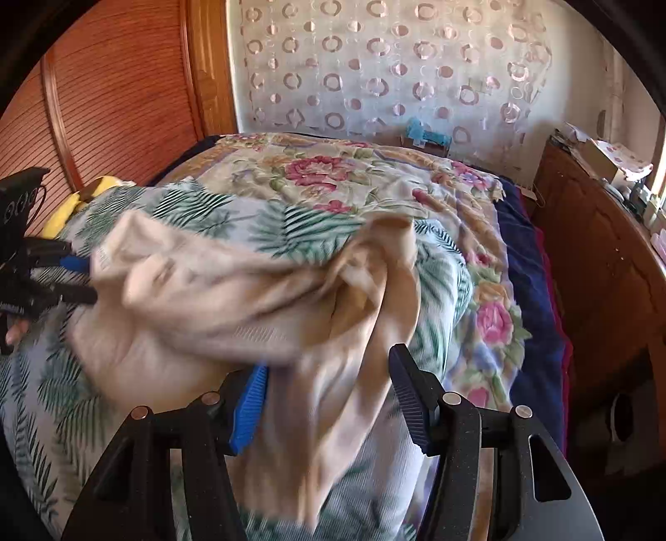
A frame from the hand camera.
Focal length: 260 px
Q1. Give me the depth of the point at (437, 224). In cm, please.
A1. roughly 64.9 cm

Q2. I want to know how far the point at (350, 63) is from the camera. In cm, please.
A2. roughly 117.0 cm

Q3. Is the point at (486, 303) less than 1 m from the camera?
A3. yes

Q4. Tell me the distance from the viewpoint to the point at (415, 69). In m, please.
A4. roughly 1.096 m

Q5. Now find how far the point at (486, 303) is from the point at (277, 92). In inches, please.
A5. roughly 72.7 in

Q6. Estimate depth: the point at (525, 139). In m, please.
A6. roughly 1.087 m

